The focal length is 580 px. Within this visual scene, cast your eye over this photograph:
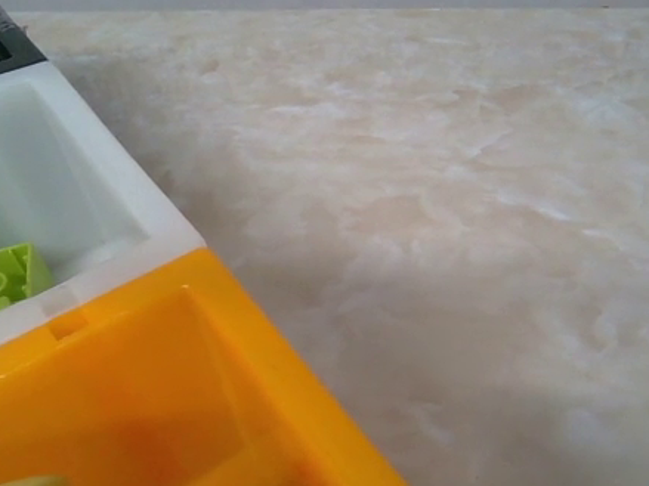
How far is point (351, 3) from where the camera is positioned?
1.411 ft

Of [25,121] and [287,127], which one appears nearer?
[25,121]

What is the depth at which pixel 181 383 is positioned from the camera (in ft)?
0.48

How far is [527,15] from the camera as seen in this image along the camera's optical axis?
1.308 feet

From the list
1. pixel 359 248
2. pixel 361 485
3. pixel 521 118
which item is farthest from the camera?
pixel 521 118

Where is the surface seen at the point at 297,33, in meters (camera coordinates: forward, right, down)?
(0.398, -0.017, -0.139)

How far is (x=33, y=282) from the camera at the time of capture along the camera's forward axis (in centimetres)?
21.2

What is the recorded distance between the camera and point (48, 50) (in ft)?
1.32

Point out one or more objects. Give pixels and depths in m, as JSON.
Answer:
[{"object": "orange-yellow bin", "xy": [317, 442], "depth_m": 0.103}, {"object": "white bin", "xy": [65, 176], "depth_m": 0.226}]

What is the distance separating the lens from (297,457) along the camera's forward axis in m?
0.11

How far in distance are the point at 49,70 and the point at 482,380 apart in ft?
0.61

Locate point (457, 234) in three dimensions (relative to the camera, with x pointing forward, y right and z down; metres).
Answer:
(0.251, 0.058, -0.004)

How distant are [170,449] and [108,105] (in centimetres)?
24.7

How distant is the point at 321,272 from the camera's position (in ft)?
0.79

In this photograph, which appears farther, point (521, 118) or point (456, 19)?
point (456, 19)

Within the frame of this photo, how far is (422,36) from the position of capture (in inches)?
15.16

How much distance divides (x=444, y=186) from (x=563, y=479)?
145mm

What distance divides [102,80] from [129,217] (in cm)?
24.8
